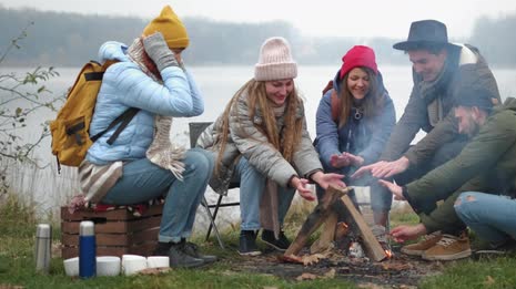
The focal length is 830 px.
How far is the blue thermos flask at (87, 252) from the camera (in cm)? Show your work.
Edges: (86, 220), (87, 278)
True size ≈ 31.3 cm
Size in the image = √((87 − 86)² + (278 − 220)²) = 58 px
Depth = focal length × true size / size in the image = 830 × 31.3 / 58 = 447.9 cm
